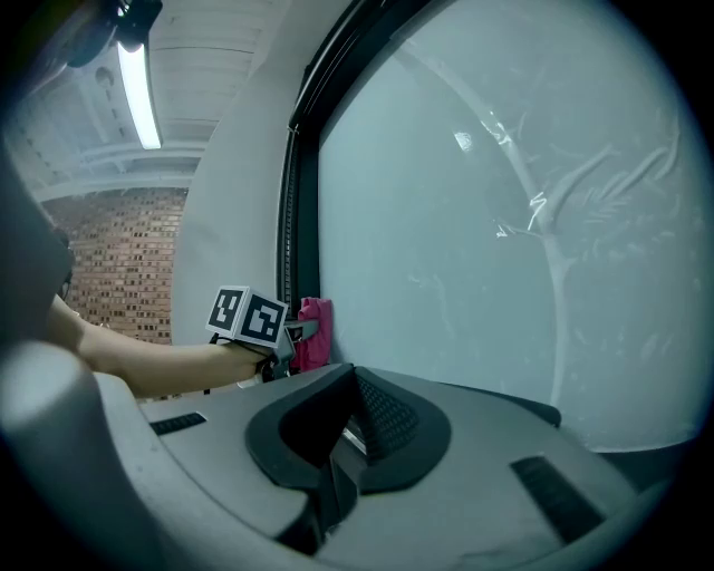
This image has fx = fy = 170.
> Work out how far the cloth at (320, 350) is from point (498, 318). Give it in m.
0.298
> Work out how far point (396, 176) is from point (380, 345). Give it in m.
0.237
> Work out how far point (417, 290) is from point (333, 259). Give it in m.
0.217
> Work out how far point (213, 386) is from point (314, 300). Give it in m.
0.229
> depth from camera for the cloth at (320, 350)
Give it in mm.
319
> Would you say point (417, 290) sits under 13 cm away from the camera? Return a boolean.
false
